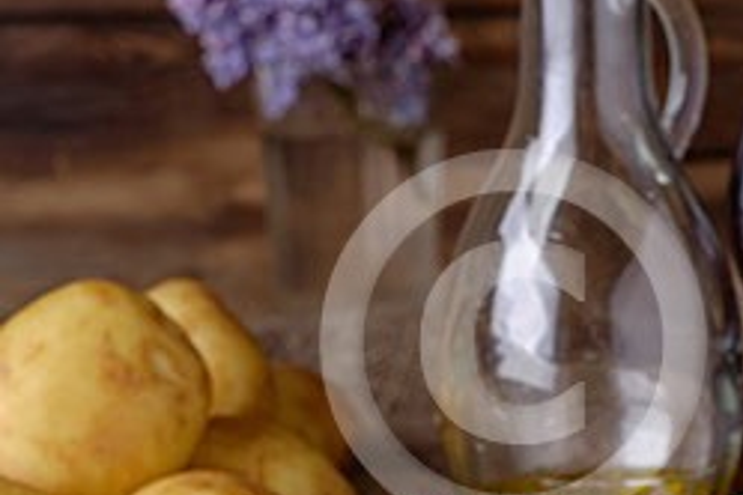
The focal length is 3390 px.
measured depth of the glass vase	1.076 meters.
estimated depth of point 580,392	0.773 meters.
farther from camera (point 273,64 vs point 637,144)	Point 273,64.
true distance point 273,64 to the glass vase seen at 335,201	0.065 meters.
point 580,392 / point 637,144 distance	0.061 meters.
